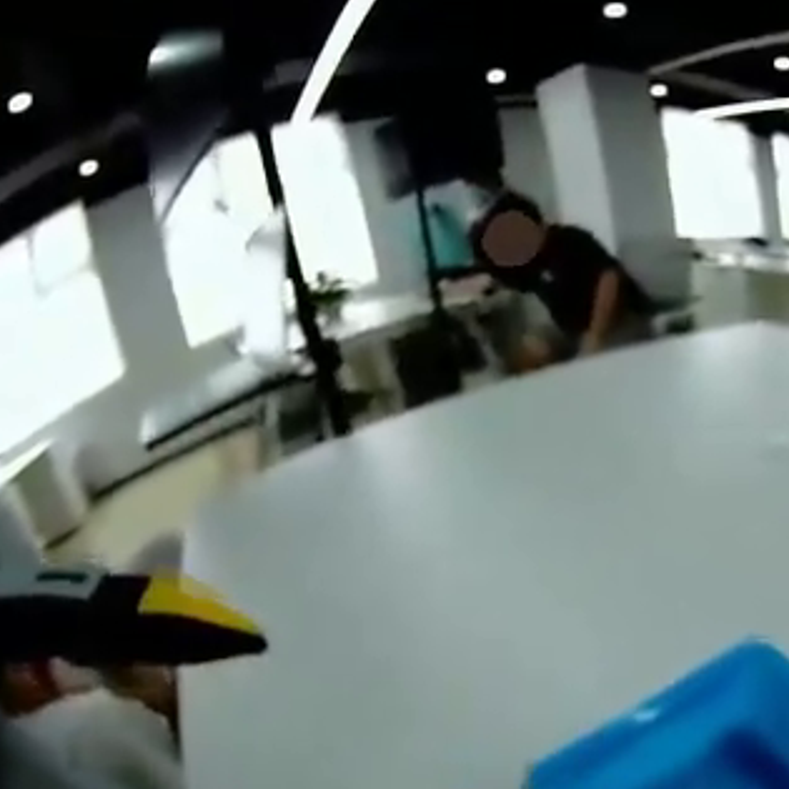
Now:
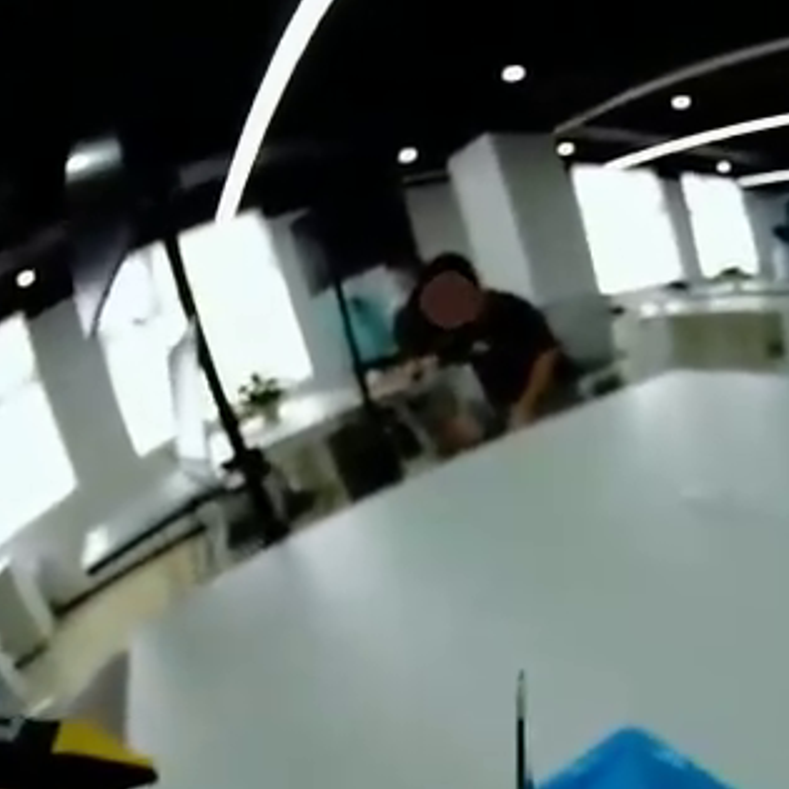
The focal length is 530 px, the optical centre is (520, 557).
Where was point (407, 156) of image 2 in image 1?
[495, 77]
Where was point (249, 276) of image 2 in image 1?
[328, 176]
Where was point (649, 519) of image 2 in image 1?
[739, 454]
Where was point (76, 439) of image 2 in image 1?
[127, 328]
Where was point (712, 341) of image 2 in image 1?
[788, 300]
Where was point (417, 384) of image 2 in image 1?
[488, 299]
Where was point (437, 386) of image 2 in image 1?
[509, 303]
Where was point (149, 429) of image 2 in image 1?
[205, 321]
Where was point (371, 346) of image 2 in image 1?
[449, 255]
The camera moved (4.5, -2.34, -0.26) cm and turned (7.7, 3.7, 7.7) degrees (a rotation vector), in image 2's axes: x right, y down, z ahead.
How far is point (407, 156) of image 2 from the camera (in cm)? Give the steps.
In image 1: (495, 77)
Lens distortion: too large to triangulate
Estimated depth: about 320.6 cm
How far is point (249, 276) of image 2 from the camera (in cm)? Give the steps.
In image 1: (328, 176)
Lens distortion: too large to triangulate
Estimated depth: about 324.7 cm
